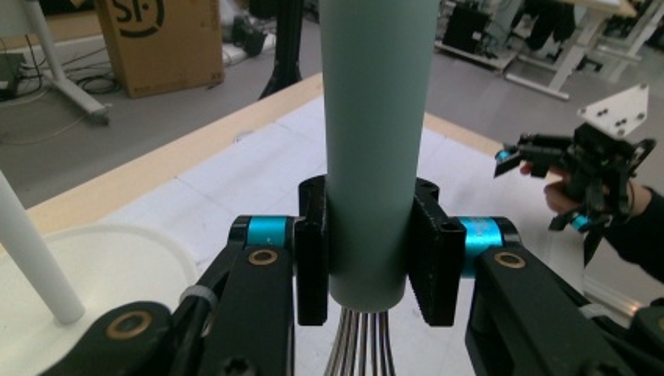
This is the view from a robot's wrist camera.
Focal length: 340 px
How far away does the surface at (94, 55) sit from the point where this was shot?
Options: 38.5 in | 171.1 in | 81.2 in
81.2 in

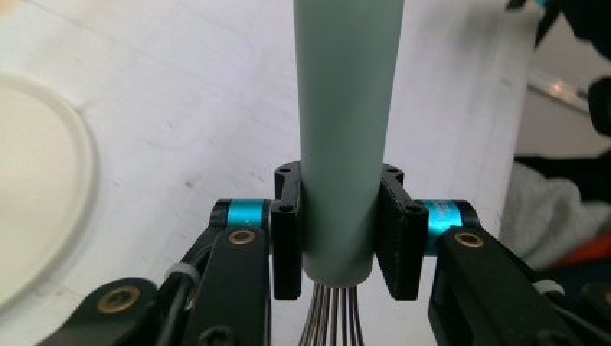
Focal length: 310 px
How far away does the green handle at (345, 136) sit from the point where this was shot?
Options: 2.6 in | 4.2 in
2.6 in

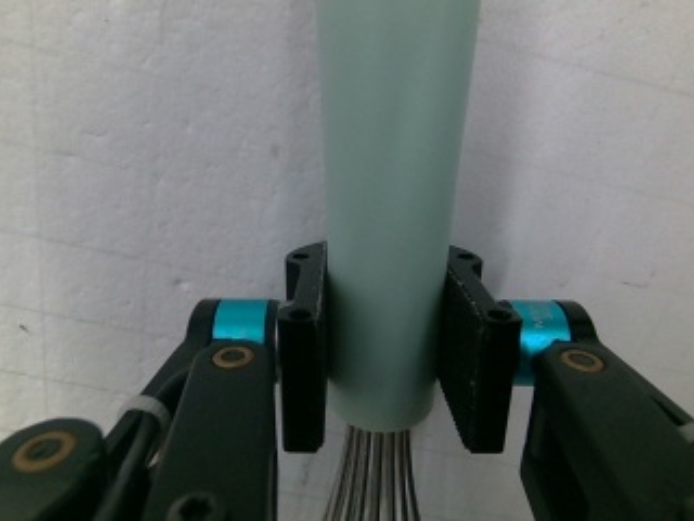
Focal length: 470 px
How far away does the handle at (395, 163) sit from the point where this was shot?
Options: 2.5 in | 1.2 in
2.5 in

